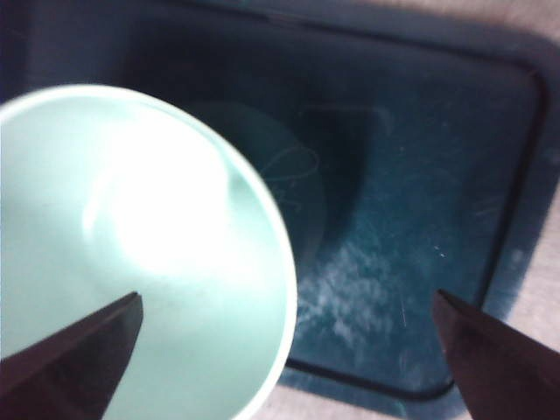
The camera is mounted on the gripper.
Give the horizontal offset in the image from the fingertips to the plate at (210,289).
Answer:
3.5 cm to the left
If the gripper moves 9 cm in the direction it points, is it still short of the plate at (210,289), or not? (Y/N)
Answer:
N
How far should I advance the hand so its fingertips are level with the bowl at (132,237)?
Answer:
5.6 cm
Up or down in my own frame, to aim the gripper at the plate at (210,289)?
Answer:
down
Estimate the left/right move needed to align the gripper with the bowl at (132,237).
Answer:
7.0 cm to the left
